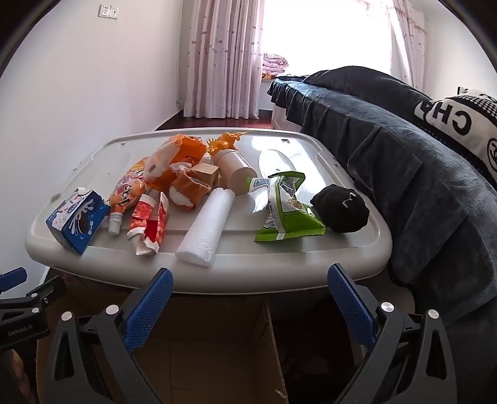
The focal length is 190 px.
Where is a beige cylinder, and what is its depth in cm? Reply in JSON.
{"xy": [235, 168], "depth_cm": 25.7}
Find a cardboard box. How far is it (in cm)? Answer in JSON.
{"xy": [209, 350], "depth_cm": 37.0}
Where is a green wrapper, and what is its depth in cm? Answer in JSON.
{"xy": [290, 219], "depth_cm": 18.8}
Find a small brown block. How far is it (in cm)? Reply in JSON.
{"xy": [207, 173], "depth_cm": 25.9}
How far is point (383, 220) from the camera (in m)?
0.25
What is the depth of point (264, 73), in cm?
164.3
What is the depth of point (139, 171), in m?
0.25
